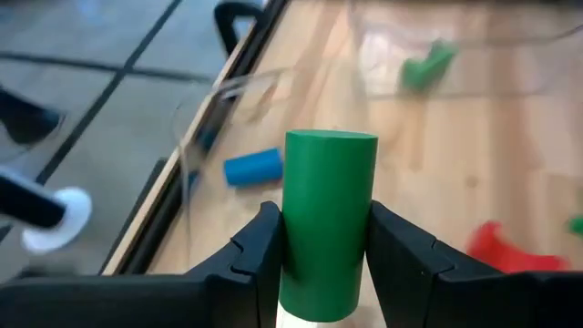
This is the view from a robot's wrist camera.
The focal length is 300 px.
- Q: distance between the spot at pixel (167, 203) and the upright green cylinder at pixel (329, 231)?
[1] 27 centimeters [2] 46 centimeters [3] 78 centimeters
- [1] 27 centimeters
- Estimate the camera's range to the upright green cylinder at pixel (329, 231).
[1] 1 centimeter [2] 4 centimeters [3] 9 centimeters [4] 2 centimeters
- [3] 9 centimeters
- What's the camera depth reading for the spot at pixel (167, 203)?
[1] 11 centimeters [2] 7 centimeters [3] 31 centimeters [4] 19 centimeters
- [3] 31 centimeters
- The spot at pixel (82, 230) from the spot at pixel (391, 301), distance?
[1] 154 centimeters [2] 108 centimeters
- [1] 154 centimeters
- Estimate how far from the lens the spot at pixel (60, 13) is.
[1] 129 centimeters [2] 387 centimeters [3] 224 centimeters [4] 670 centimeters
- [3] 224 centimeters
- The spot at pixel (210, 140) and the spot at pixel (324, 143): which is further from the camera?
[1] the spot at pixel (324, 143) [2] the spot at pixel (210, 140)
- [2] the spot at pixel (210, 140)
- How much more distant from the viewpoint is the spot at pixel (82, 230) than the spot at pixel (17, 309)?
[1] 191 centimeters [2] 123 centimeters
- [2] 123 centimeters
